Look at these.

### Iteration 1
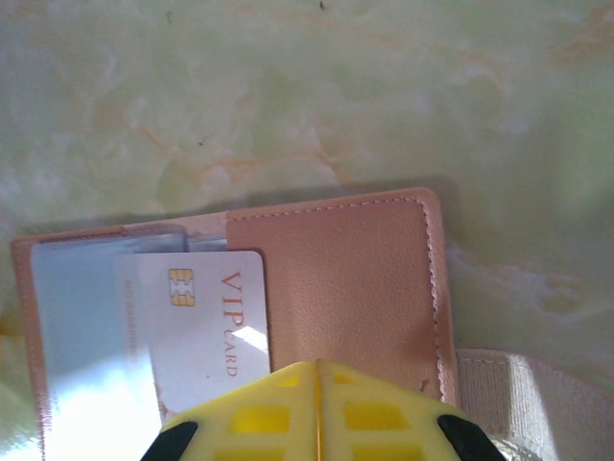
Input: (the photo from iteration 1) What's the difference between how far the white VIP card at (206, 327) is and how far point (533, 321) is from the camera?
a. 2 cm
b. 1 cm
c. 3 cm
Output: c. 3 cm

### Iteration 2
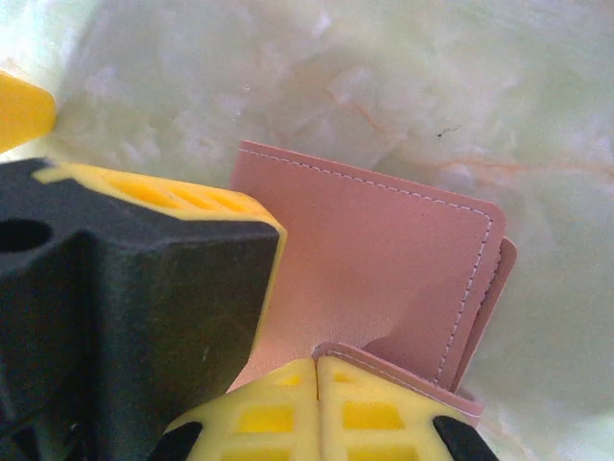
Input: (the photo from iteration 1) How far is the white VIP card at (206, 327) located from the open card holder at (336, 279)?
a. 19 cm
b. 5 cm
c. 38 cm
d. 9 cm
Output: b. 5 cm
